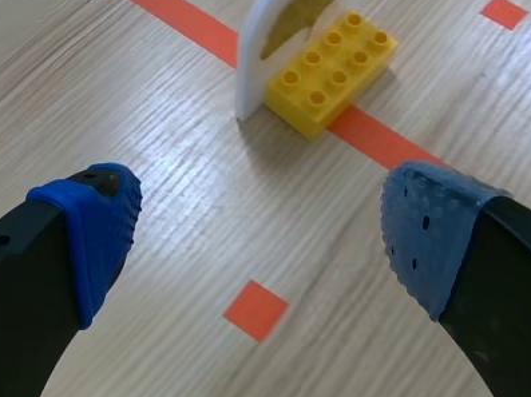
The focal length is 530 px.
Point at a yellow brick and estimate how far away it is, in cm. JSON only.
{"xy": [341, 63], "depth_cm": 25.7}
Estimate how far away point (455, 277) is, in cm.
10.3
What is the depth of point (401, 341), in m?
0.214
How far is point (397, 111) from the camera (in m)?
0.267
